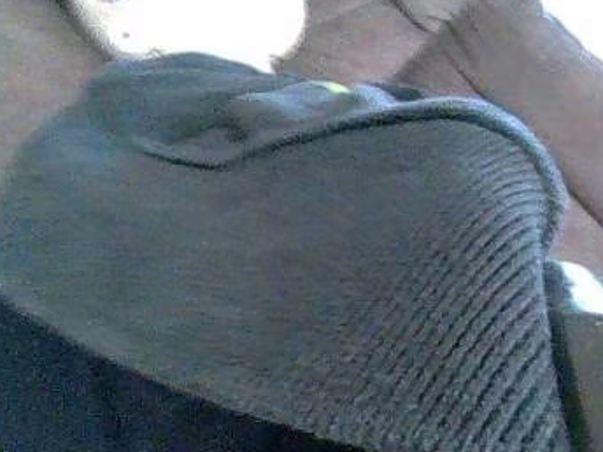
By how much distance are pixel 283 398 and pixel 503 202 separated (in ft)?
0.095

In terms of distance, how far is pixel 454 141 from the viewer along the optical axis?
0.080 m

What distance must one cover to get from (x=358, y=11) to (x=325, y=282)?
1022 mm

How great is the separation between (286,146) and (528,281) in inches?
1.71

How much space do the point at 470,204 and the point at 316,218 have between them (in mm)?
19

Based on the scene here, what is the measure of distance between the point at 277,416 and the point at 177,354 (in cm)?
1.6

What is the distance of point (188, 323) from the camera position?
0.075m

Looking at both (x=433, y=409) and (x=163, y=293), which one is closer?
(x=433, y=409)

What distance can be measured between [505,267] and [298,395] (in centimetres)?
2.2

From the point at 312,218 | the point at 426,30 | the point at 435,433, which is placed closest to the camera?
the point at 435,433

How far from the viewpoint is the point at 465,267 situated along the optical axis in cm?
6.4

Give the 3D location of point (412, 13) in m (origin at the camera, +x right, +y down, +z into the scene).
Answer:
(0.173, -0.326, 1.097)

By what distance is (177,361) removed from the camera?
0.071m

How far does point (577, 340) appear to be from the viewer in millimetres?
68

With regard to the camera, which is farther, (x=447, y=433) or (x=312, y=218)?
(x=312, y=218)

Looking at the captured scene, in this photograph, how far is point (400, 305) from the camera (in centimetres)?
6.4

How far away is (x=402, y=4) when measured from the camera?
108.9cm

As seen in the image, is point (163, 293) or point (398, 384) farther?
point (163, 293)

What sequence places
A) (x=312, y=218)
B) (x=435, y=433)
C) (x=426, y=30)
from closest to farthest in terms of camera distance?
(x=435, y=433)
(x=312, y=218)
(x=426, y=30)

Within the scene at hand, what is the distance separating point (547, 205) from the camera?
0.082 metres

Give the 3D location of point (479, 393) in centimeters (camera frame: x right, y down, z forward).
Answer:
(1.5, 1.4, 5.9)

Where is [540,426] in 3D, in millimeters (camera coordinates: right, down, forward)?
(20, 17, 58)

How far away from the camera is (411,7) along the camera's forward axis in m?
1.091
